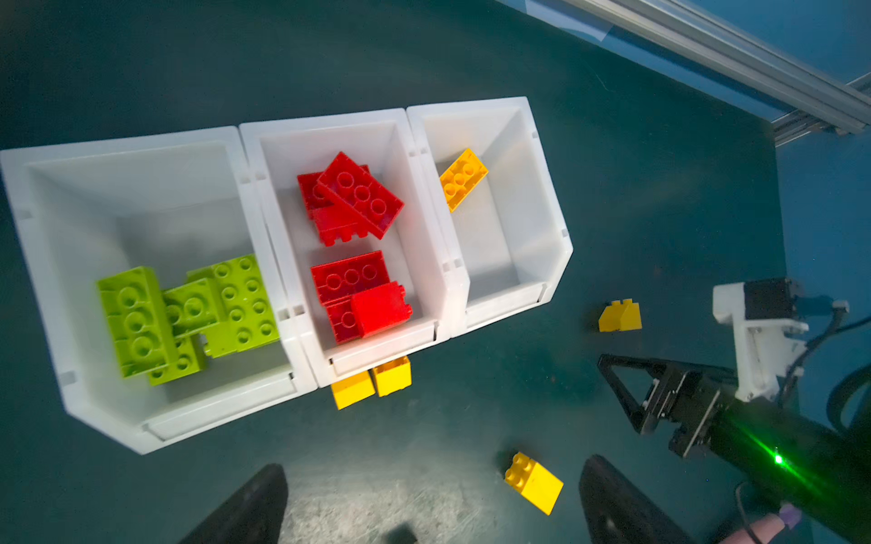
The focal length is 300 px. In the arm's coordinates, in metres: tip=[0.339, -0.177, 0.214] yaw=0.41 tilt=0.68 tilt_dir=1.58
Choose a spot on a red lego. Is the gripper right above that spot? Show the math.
Red lego: pixel (349, 186)
Where the gripper would land: (363, 394)
Offset right in the image: about -0.019 m
Offset up in the image: about 0.159 m
Image right, in the arm's axes = (cos(yaw), sin(yaw)) = (cos(0.41), sin(0.41)) = (0.917, 0.399)
Image up, in the arm's axes = (-sin(yaw), cos(yaw)) = (-0.399, 0.917)
Move = offset right * image right + offset up * image up = -0.019 * (0.917, 0.399) + 0.159 * (-0.399, 0.917) = (-0.081, 0.138) m
Target = tip + move = (0.339, -0.177) + (-0.081, 0.138) = (0.258, -0.039) m
Length of the move = sqrt((-0.081)^2 + 0.138^2) = 0.160 m
Lined up (within 0.02 m)? 0.160 >= 0.02, so no
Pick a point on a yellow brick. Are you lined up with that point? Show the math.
Yellow brick: pixel (391, 375)
Where the gripper would land: (363, 394)
Offset right in the image: about 0.024 m
Offset up in the image: about 0.015 m
Image right, in the arm's axes = (cos(yaw), sin(yaw)) = (cos(0.41), sin(0.41)) = (0.917, 0.399)
Image up, in the arm's axes = (-sin(yaw), cos(yaw)) = (-0.399, 0.917)
Move = offset right * image right + offset up * image up = 0.024 * (0.917, 0.399) + 0.015 * (-0.399, 0.917) = (0.016, 0.023) m
Target = tip + move = (0.339, -0.177) + (0.016, 0.023) = (0.355, -0.154) m
Length of the move = sqrt(0.016^2 + 0.023^2) = 0.028 m
Lined up (within 0.02 m)? 0.028 >= 0.02, so no
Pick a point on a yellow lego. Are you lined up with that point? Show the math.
Yellow lego: pixel (533, 482)
Where the gripper would land: (363, 394)
Offset right in the image: about 0.163 m
Offset up in the image: about -0.083 m
Image right, in the arm's axes = (cos(yaw), sin(yaw)) = (cos(0.41), sin(0.41)) = (0.917, 0.399)
Image up, in the arm's axes = (-sin(yaw), cos(yaw)) = (-0.399, 0.917)
Move = offset right * image right + offset up * image up = 0.163 * (0.917, 0.399) + (-0.083) * (-0.399, 0.917) = (0.183, -0.011) m
Target = tip + move = (0.339, -0.177) + (0.183, -0.011) = (0.522, -0.188) m
Length of the move = sqrt(0.183^2 + (-0.011)^2) = 0.183 m
Lined up (within 0.02 m)? 0.183 >= 0.02, so no
